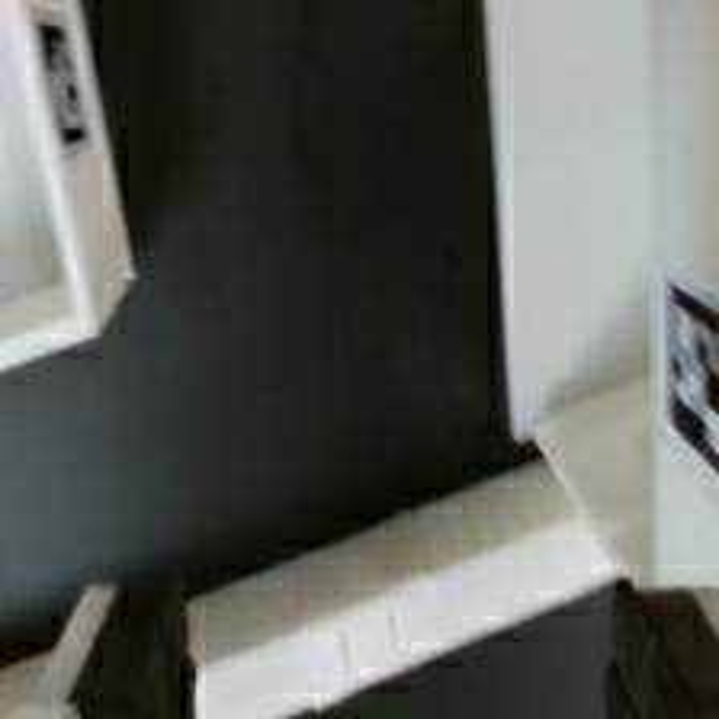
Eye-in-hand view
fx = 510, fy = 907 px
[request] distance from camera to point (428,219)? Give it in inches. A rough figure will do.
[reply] 8 inches
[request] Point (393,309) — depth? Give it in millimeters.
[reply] 213 millimeters
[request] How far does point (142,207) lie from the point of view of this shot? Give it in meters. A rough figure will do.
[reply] 0.19 meters
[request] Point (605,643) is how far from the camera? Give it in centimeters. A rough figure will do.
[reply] 26 centimeters
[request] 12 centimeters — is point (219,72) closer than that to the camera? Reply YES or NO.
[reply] NO
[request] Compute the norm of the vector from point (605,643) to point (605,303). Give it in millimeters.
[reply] 102 millimeters
